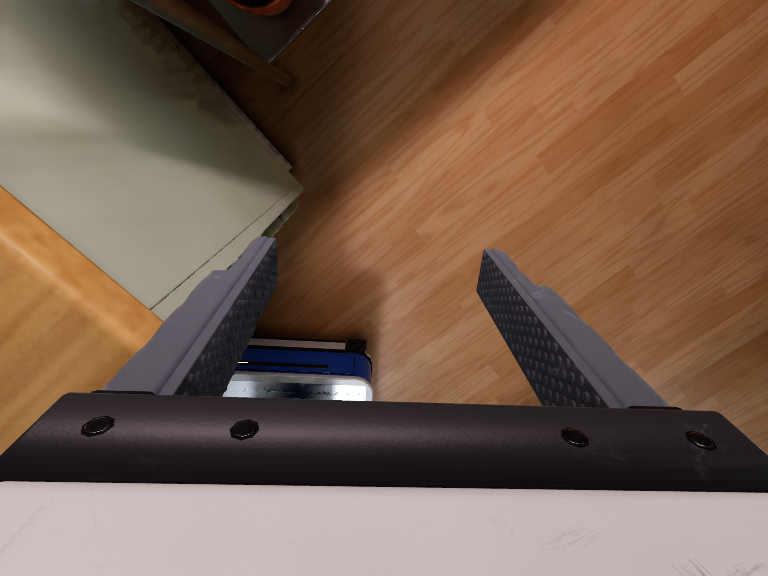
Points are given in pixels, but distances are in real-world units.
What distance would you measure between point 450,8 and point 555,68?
0.30 metres

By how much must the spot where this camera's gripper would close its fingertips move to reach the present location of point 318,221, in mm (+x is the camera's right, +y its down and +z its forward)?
(-181, -174, 929)

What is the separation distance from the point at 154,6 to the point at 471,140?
33.71 inches

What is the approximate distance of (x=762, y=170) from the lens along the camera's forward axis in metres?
1.15

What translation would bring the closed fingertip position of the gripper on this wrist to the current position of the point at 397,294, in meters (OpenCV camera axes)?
(0.043, 0.031, 1.020)

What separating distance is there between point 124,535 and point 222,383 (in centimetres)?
7.8

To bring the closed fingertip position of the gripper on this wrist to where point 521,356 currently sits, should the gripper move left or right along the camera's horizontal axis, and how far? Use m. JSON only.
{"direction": "right", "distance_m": 0.054}

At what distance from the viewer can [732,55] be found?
1034 millimetres

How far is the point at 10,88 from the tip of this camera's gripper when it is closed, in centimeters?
36.2

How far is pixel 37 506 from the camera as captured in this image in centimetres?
5.4

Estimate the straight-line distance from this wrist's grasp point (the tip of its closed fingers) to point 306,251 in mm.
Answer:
988

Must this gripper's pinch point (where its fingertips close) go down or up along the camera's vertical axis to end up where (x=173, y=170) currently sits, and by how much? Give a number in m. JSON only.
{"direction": "up", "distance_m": 0.127}

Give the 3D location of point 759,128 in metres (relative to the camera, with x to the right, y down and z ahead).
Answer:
(1.016, -0.432, 1.103)

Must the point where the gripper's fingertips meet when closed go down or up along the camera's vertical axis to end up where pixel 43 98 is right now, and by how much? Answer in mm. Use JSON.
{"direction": "up", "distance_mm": 157}

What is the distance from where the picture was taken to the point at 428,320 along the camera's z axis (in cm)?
126.5

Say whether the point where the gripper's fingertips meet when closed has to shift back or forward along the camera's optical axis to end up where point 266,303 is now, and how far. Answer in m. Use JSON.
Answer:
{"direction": "back", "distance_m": 0.027}

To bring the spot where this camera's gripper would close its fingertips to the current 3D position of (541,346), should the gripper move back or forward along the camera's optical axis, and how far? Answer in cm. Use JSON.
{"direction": "back", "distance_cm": 7.2}

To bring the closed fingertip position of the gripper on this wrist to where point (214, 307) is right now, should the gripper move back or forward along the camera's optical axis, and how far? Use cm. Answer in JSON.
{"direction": "back", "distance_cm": 7.9}

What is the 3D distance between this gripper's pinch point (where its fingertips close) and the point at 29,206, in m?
0.24

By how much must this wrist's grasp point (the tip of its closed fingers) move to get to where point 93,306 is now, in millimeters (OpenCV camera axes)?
(-166, 22, 27)
